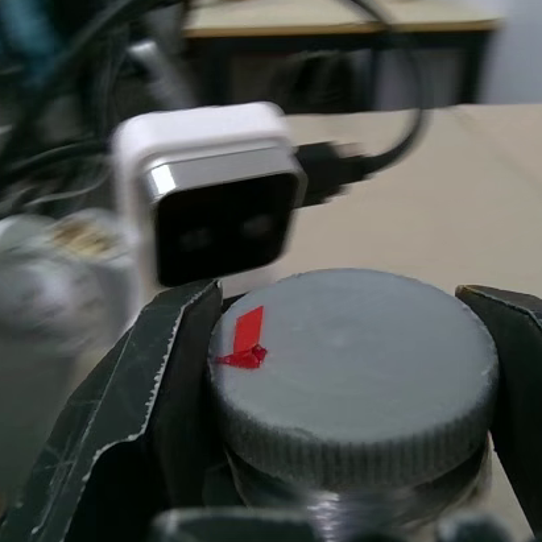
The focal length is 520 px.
Operator: To crop this photo so the red strip stays in but the grey lid is cut off, which side should I trim from, left or right?
A: left
B: right
Robot: B
Operator: Turn the picture upside down. Is the grey lid now to the right or left of the red strip?
A: left
B: right
Robot: A
